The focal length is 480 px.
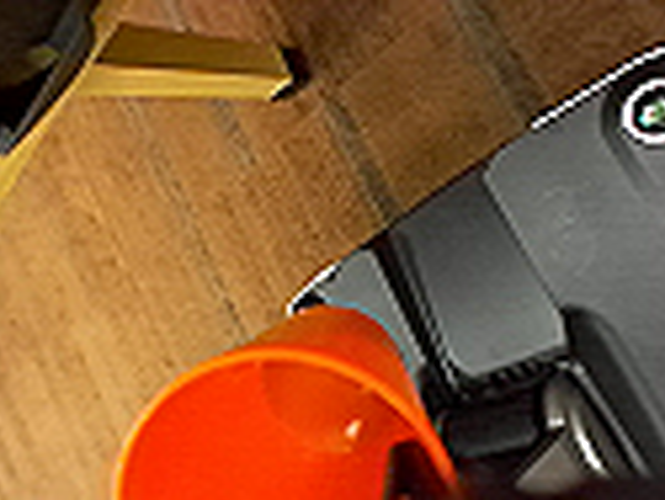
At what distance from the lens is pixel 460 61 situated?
2.631 feet

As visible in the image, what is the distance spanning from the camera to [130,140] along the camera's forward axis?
1.467 m

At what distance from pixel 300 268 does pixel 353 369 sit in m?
1.032

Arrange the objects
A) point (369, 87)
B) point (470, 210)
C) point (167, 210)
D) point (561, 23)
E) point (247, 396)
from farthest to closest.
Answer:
point (167, 210) → point (369, 87) → point (561, 23) → point (470, 210) → point (247, 396)

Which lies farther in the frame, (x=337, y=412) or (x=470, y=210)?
(x=470, y=210)

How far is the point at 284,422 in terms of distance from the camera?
17.7cm

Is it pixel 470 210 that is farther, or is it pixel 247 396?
pixel 470 210

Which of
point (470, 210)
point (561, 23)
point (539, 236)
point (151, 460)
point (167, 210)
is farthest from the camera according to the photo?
point (167, 210)

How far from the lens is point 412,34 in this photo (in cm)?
84.0

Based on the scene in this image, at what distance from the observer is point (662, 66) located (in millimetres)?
414

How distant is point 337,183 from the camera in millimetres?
1021

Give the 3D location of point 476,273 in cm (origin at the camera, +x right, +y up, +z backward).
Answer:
(18.2, -3.0, -60.3)

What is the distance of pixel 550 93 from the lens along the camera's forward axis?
733 millimetres

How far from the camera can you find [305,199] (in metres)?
1.089

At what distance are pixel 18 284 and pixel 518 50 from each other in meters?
2.513

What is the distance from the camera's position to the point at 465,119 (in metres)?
0.821

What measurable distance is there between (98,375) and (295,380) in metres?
2.210

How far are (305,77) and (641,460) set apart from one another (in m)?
0.864

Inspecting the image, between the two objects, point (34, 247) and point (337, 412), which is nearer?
point (337, 412)

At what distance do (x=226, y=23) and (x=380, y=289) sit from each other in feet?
2.569

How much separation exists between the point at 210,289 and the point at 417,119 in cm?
83.0

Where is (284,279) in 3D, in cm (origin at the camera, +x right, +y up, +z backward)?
(-11.8, -7.3, -120.8)

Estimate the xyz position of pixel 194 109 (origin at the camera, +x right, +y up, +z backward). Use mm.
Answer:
(-354, 363, -1249)
